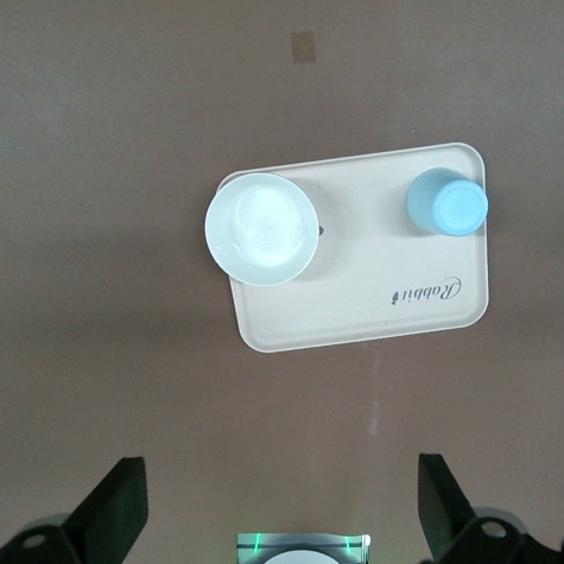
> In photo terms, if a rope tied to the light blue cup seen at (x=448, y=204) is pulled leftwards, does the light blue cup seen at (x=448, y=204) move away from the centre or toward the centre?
Toward the centre.
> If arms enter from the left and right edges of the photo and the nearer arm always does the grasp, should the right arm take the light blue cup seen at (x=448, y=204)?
Yes.
